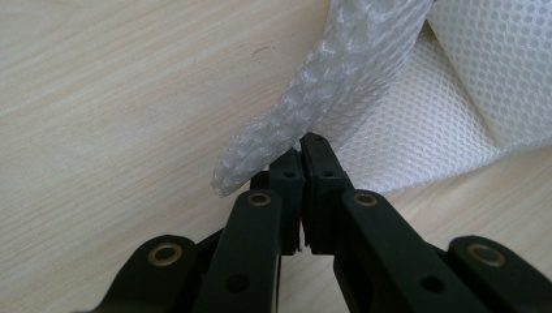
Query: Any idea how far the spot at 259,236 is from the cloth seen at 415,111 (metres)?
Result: 0.109 meters.
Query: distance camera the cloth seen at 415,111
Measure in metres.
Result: 0.135 meters.
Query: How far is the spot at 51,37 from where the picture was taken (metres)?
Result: 0.121 meters.
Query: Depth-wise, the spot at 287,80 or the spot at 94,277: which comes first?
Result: The spot at 94,277.
